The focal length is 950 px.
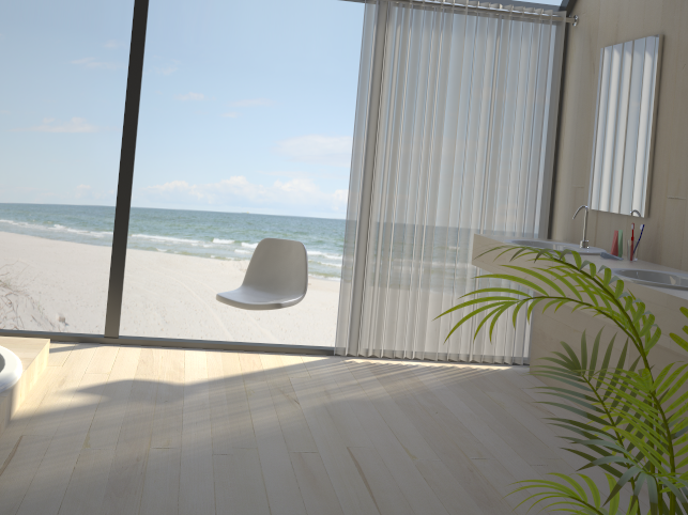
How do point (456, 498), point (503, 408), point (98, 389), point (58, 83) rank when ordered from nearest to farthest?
point (456, 498) < point (98, 389) < point (503, 408) < point (58, 83)

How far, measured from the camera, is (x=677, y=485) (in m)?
1.70

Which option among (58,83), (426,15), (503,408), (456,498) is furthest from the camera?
(58,83)

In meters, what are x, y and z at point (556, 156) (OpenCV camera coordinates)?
(1.27, -0.60, 5.58)

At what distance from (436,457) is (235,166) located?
1209 cm

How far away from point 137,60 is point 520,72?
2.19 metres

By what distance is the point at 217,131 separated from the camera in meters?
15.4

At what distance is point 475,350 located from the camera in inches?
220

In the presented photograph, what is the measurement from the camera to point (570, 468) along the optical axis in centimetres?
381

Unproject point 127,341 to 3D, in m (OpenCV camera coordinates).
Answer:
(-1.19, 0.46, 5.32)

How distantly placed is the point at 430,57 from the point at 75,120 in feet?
35.1

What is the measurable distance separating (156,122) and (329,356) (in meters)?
10.5

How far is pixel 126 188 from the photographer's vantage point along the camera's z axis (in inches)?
206

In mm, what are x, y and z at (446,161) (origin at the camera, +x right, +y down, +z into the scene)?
(589, -549, 5401)

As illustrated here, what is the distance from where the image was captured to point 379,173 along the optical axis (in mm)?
5338

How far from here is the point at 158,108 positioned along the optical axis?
15177 millimetres

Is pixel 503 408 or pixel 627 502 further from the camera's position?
pixel 503 408

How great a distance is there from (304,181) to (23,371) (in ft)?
38.2

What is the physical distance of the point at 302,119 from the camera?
50.7 feet

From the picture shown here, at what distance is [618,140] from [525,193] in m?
0.82

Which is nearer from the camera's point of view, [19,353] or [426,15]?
[19,353]

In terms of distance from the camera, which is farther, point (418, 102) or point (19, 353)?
point (418, 102)

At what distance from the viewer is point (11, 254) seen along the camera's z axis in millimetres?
14782
